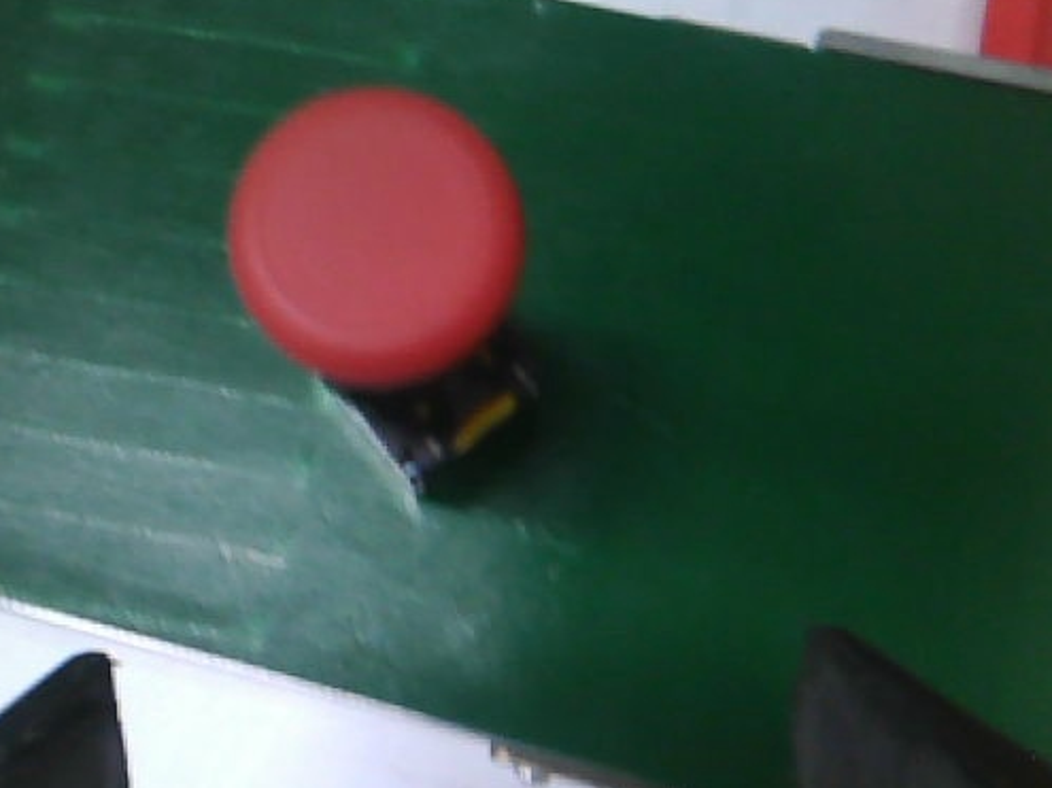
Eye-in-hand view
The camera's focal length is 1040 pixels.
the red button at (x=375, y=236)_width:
4.0 centimeters
